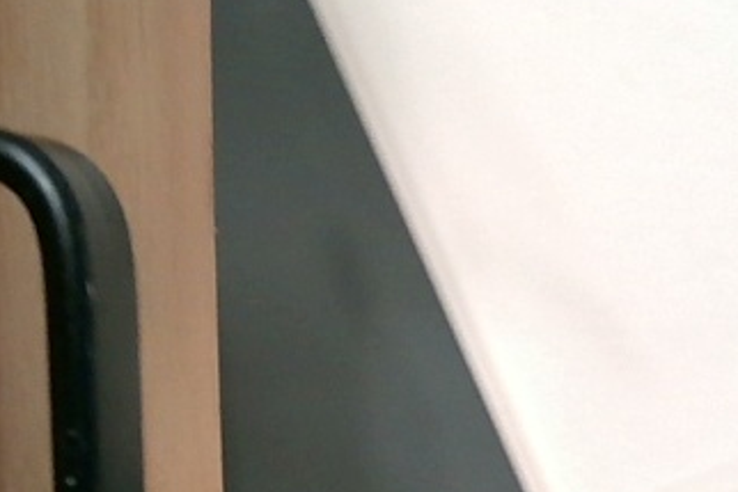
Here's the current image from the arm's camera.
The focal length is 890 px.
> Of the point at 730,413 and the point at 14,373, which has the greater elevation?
The point at 14,373
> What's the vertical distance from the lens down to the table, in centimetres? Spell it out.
Thirty-seven centimetres
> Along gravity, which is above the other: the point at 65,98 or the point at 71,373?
The point at 71,373
